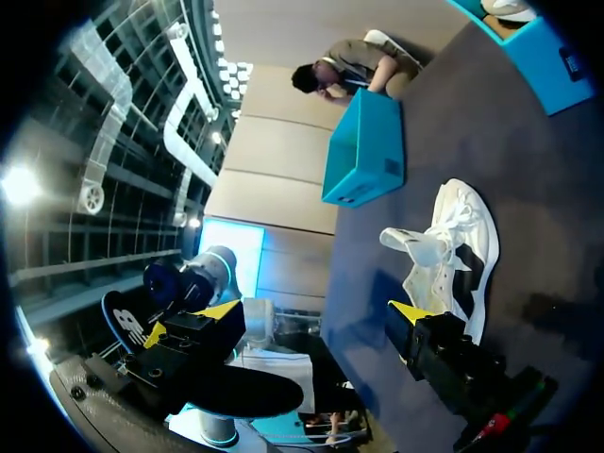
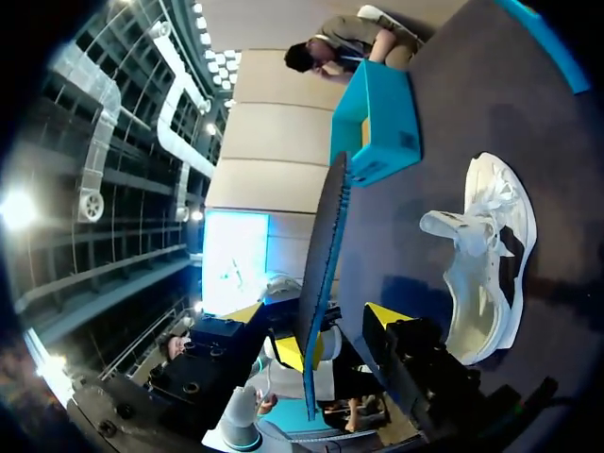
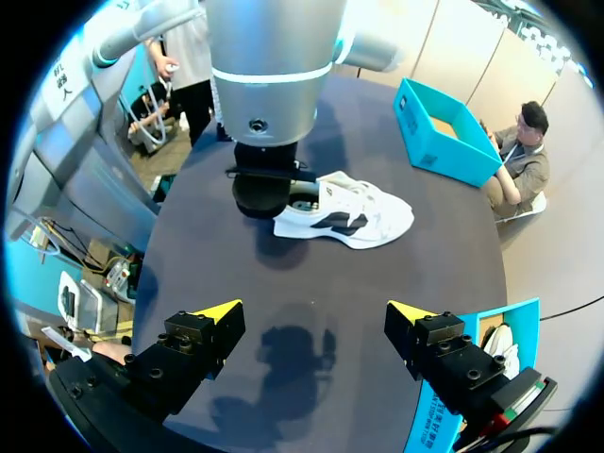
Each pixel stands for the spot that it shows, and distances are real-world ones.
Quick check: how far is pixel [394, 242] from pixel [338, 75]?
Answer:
about 2.8 ft
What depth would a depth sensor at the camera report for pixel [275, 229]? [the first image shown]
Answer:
about 6.6 ft
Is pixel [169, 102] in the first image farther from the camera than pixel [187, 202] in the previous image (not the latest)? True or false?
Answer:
false
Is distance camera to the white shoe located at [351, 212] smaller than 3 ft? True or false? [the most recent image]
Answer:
true
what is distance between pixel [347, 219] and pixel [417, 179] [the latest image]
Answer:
about 1.0 ft
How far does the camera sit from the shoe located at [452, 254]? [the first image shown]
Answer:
about 0.7 ft
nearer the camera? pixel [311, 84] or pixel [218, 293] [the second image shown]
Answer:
pixel [218, 293]
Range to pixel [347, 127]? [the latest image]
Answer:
about 1.8 ft
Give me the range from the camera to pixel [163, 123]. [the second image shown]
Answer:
about 10.4 ft
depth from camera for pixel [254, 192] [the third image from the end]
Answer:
about 6.9 ft
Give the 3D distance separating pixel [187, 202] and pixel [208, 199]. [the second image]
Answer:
about 15.4 ft
